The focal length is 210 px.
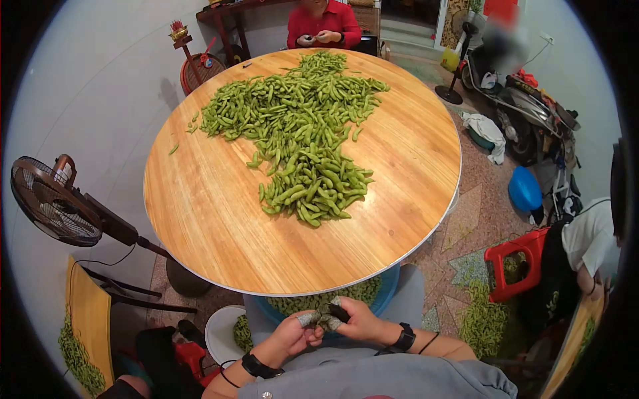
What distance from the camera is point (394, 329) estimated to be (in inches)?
11.66

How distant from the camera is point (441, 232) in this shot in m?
1.14

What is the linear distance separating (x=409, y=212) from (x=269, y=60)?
0.97 meters

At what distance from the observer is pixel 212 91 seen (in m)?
0.76

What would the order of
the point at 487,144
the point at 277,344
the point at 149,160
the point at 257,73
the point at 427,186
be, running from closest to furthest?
the point at 277,344
the point at 427,186
the point at 149,160
the point at 257,73
the point at 487,144

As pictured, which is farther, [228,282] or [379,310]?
[379,310]

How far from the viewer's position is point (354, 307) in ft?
1.03

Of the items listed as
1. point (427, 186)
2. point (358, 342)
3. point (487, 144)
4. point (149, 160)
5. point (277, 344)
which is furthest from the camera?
point (487, 144)

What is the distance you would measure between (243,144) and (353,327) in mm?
529

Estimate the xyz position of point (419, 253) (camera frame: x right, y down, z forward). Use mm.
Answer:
(629, 385, 1095)

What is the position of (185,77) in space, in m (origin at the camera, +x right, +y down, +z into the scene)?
(-1.118, -0.971, 1.282)

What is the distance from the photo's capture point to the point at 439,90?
83.65 inches

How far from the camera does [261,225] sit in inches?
16.64

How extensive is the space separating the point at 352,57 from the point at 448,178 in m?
0.76

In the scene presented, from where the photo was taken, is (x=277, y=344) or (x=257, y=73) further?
(x=257, y=73)

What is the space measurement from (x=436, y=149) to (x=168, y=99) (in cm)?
174.3

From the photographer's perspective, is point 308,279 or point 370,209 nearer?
point 308,279

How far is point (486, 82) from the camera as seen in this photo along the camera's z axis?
4.842 ft

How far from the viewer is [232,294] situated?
1.05 metres

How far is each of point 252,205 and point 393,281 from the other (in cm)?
40.7

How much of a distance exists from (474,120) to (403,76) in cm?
132.2

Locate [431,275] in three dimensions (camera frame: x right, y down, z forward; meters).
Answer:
(0.684, 0.503, 0.994)

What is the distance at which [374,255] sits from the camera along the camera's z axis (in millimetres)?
375
